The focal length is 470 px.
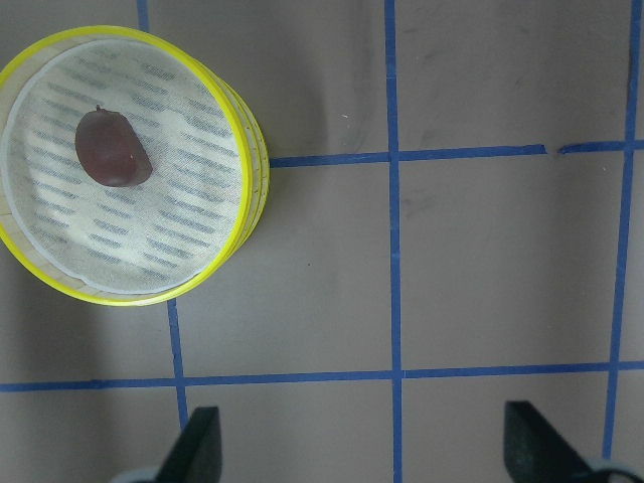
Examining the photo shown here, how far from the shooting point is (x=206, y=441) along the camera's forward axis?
0.128 metres

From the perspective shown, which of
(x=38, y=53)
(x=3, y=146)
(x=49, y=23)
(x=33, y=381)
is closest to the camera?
(x=38, y=53)

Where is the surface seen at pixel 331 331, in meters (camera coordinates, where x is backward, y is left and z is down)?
(-0.509, -0.004, 0.102)

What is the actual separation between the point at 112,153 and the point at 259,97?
16.3 cm

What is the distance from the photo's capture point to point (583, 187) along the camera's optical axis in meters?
0.474

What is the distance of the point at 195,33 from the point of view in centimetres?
45.5

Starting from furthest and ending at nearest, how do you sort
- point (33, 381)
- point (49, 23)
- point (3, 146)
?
point (33, 381) → point (49, 23) → point (3, 146)

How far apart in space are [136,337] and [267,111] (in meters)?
0.286

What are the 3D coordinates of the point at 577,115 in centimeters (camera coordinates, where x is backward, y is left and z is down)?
(-46.1, -24.7, -12.3)

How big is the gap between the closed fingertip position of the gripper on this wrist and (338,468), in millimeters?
433

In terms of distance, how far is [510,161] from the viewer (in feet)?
1.544

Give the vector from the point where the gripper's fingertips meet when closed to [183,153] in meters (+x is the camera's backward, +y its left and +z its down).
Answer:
(-0.233, 0.133, -0.132)

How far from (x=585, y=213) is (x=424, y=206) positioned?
0.166 meters

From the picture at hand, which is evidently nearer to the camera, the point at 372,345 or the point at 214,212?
the point at 214,212

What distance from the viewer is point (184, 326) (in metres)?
0.512

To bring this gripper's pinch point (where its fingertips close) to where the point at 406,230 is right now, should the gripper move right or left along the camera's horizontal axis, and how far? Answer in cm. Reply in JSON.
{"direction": "right", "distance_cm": 7.1}

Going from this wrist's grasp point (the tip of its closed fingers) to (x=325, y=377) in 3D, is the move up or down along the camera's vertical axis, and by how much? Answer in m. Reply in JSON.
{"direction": "down", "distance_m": 0.096}

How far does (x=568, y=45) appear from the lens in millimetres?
449

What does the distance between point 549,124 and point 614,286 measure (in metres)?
0.187

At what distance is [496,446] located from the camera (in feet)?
1.738

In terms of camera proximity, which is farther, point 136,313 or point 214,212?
point 136,313

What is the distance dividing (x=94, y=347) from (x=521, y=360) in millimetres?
474

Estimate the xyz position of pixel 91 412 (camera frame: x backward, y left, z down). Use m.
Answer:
(-0.534, 0.273, 0.200)

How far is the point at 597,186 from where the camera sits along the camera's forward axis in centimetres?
47.3

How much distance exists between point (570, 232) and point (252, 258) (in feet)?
1.096

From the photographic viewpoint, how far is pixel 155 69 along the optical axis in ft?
1.245

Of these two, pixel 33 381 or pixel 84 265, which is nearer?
pixel 84 265
